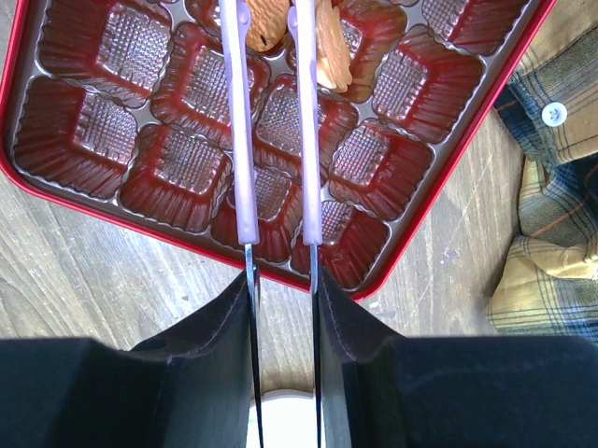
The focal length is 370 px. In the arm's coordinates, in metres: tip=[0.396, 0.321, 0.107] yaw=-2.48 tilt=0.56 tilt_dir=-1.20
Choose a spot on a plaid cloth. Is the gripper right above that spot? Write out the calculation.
Plaid cloth: at (551, 215)
Spot straight below the gripper: (268, 216)
Error right in the picture ≈ 0.181 m
Error up in the picture ≈ -0.005 m
Picture right, in the arm's axes = (cos(yaw), sin(yaw)) = (cos(-2.48), sin(-2.48)) = (-0.789, -0.614)
Picture up, in the arm's axes = (-sin(yaw), cos(yaw)) = (0.614, -0.789)
Move = error right × picture right + error up × picture up = 0.181 × (-0.789, -0.614) + (-0.005) × (0.614, -0.789) = (-0.146, -0.107) m
Goal = tip + move = (0.396, 0.321) + (-0.146, -0.107) = (0.250, 0.214) m
Length of the move = √((-0.146)² + (-0.107)²) = 0.181 m
Lined up (within 0.02 m)? 0.181 ≥ 0.02, so no
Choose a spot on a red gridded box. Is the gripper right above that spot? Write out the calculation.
Red gridded box: at (378, 173)
Spot straight below the gripper: (268, 216)
Error right in the picture ≈ 0.066 m
Error up in the picture ≈ 0.025 m
Picture right, in the arm's axes = (cos(yaw), sin(yaw)) = (cos(-2.48), sin(-2.48)) = (-0.789, -0.614)
Picture up, in the arm's axes = (-sin(yaw), cos(yaw)) = (0.614, -0.789)
Move = error right × picture right + error up × picture up = 0.066 × (-0.789, -0.614) + 0.025 × (0.614, -0.789) = (-0.037, -0.060) m
Goal = tip + move = (0.396, 0.321) + (-0.037, -0.060) = (0.359, 0.261) m
Length of the move = √((-0.037)² + (-0.060)²) = 0.070 m
Lined up (within 0.02 m)? 0.070 ≥ 0.02, so no
